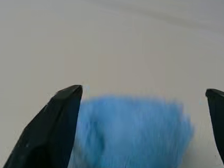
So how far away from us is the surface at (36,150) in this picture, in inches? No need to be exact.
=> Somewhere near 3 in.
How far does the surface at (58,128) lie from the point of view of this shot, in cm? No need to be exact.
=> Close to 8 cm.
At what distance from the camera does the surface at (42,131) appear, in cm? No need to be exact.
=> Somewhere near 8 cm.
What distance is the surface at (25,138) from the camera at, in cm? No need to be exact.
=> It's about 8 cm away.
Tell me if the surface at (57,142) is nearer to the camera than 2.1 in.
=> No.
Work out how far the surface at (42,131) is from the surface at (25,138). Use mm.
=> It comes to 6 mm.
